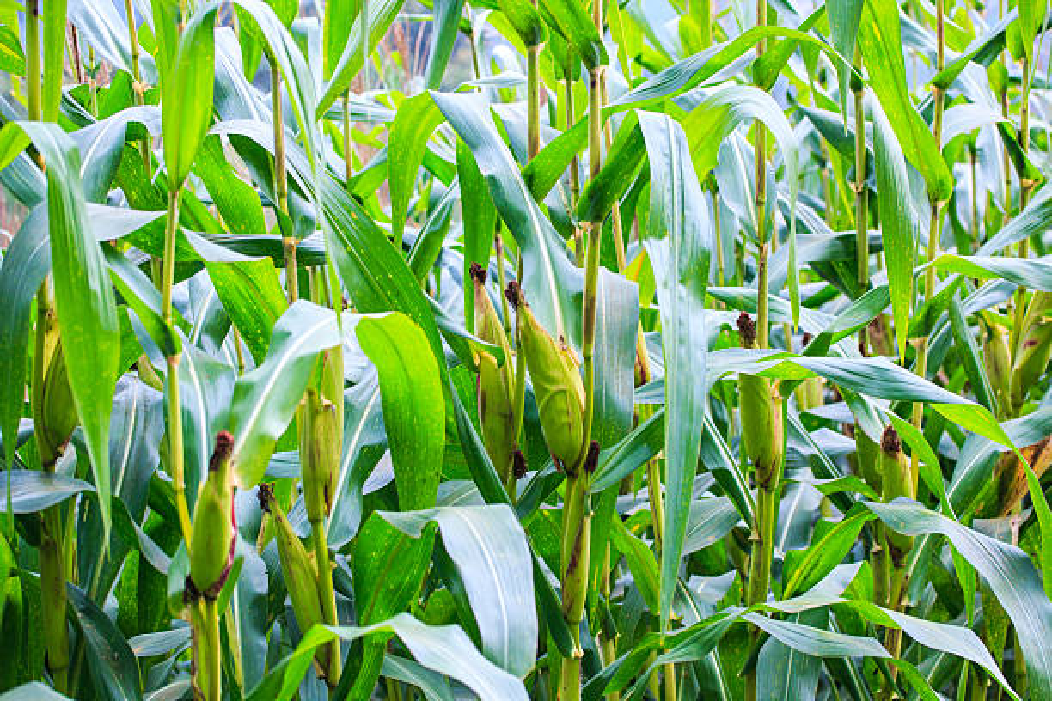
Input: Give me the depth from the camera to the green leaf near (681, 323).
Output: 174.7 cm
